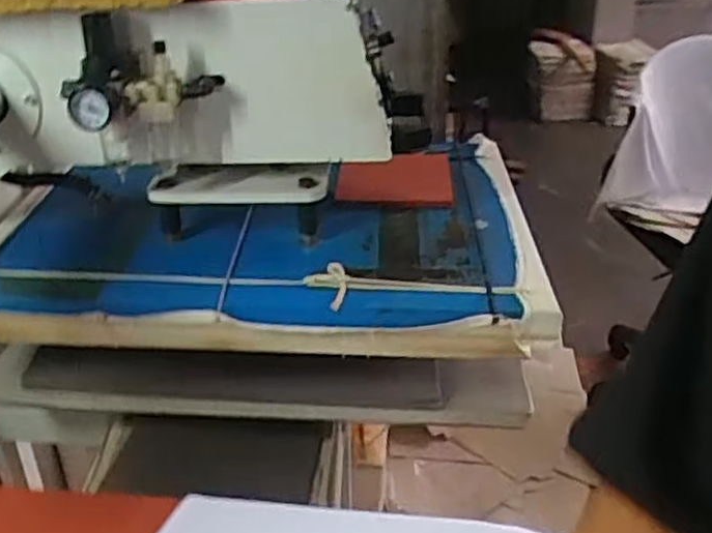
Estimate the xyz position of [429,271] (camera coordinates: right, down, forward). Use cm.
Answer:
(6.8, 0.4, 71.4)

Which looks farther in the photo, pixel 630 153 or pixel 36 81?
pixel 630 153

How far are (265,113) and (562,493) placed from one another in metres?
1.353

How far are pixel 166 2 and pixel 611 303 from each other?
1.901 metres

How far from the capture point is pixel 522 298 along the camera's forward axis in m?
0.675

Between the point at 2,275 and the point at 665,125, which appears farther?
the point at 665,125

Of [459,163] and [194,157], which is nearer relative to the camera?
[194,157]

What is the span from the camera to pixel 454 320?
662 millimetres

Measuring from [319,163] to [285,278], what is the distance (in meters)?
0.123

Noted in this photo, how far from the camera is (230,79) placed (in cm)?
67.6

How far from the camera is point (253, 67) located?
2.201ft

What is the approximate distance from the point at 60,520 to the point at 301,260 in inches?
12.86

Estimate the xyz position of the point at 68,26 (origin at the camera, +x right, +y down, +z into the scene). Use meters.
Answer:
(-0.266, -0.224, 0.631)

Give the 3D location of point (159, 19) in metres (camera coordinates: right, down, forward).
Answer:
(-0.177, -0.224, 0.625)

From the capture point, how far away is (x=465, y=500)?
173.7cm

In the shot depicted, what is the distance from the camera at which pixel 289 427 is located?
80.0 cm

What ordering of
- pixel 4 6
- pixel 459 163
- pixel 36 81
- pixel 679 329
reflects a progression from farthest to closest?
pixel 459 163, pixel 36 81, pixel 4 6, pixel 679 329

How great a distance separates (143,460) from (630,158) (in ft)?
4.751

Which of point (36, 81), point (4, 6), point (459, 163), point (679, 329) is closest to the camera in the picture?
point (679, 329)

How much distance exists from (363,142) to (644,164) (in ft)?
4.335

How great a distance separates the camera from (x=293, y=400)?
0.752 m

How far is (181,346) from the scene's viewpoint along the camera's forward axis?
2.264 feet

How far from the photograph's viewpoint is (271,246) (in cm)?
75.2
